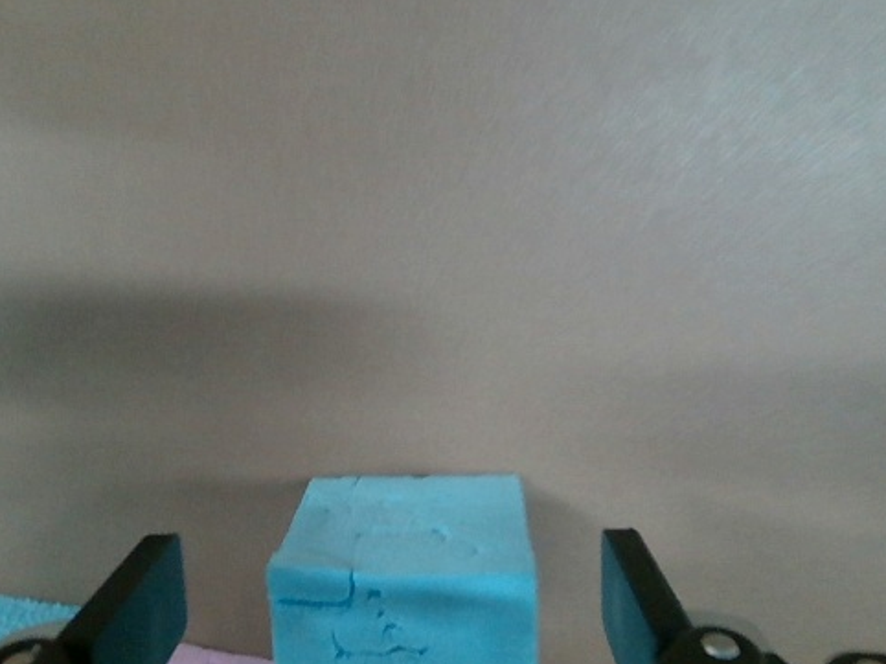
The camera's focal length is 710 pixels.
Q: left/right distance from the fingertips to the blue cube @ (401, 602)
Reply in plain English.
A: About 0.2 cm right, I think.
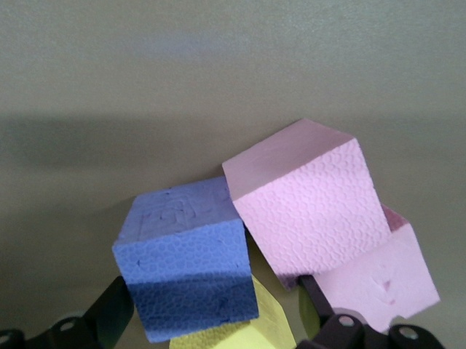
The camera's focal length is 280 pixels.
Q: left/right distance from the fingertips to the purple block
Reply in plain English.
A: About 1.1 cm left, I think.
